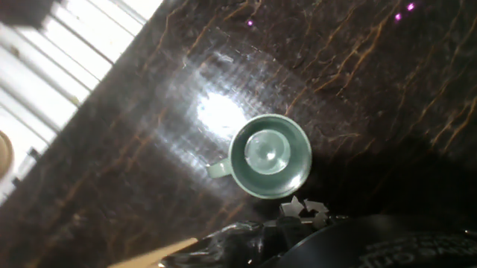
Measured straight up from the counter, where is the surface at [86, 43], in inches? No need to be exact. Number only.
0

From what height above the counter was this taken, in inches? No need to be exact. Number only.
17

